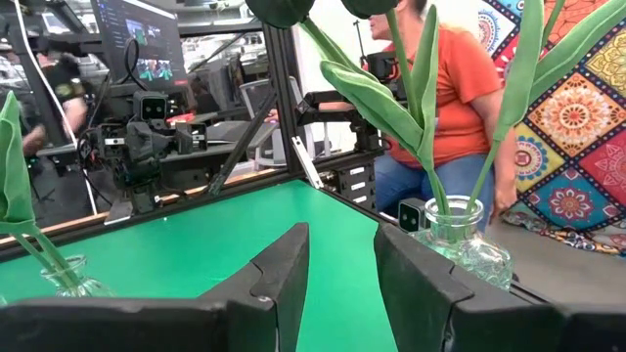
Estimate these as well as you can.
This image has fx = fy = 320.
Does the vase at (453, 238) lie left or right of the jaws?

My answer: right.

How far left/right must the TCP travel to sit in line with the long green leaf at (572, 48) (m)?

Maybe 0.145m right.

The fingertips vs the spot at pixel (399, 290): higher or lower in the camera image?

The fingertips are higher in the camera image.

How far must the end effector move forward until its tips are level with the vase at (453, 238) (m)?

It's 0.140m.

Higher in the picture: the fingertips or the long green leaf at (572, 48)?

The long green leaf at (572, 48) is higher in the picture.

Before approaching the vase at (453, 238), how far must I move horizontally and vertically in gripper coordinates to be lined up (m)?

Shift 0.107m right and 0.084m down.

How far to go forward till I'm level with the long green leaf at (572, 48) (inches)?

Close to 4.3in.

